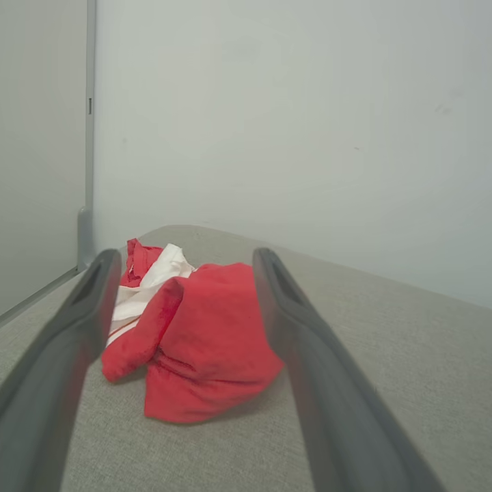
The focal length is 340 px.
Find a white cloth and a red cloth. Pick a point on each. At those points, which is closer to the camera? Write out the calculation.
White cloth: pixel (171, 265), depth ≈ 32.8 cm
Red cloth: pixel (198, 340), depth ≈ 23.4 cm
Depths: 23.4 < 32.8
Closer to the camera: red cloth
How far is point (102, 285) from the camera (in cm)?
8.8
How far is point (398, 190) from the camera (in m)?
0.60
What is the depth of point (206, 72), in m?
0.68
